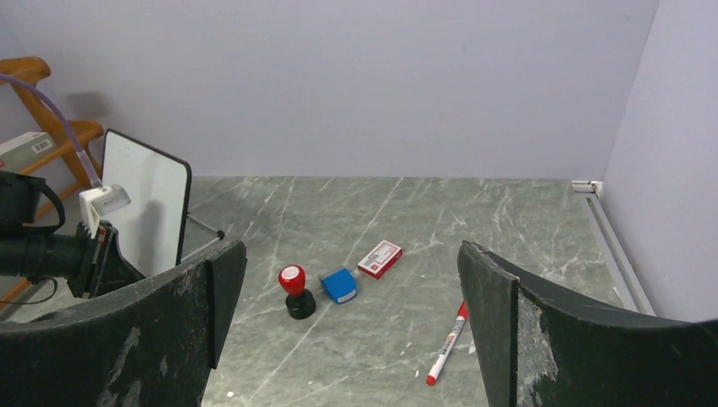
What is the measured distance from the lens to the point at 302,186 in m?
0.793

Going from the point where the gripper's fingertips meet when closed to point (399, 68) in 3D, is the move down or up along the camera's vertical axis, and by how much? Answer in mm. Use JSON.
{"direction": "up", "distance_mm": 257}

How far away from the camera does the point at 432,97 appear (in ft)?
2.213

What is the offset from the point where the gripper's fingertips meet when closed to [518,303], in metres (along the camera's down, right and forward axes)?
(0.006, 0.043, -0.059)

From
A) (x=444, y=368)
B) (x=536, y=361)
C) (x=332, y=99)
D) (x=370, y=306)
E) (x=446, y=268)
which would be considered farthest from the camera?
(x=332, y=99)

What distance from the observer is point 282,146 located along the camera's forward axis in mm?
799

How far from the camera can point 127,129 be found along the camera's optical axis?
0.857m

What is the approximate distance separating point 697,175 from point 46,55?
1.170 metres

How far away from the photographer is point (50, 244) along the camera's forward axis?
0.462 metres

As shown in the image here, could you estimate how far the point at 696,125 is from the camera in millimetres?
439

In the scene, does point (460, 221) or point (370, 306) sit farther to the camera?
point (460, 221)

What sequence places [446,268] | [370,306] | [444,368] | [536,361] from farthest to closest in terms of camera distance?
[446,268] → [370,306] → [444,368] → [536,361]

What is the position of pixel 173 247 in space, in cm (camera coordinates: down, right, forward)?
(6.4, -27.4, 52.2)

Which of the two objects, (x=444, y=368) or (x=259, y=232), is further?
(x=259, y=232)

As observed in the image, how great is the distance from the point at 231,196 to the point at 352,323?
44.0 cm

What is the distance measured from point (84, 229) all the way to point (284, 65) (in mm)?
423

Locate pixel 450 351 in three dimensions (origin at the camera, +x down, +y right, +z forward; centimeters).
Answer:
(18.5, 10.6, 45.5)

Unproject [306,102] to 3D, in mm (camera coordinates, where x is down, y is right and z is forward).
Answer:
(-198, -118, 728)

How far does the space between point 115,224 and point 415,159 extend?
57.0 centimetres

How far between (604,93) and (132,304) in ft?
2.382

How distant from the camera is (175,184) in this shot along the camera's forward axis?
0.527 m

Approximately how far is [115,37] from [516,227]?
33.36 inches

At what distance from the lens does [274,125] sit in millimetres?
771

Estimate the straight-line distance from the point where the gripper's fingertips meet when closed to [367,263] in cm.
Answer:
42.8

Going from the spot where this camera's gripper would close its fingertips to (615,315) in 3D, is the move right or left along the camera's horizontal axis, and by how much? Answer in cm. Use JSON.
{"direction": "right", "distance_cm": 4.9}

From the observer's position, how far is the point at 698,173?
1.415 feet

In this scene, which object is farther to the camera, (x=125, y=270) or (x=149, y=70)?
(x=149, y=70)
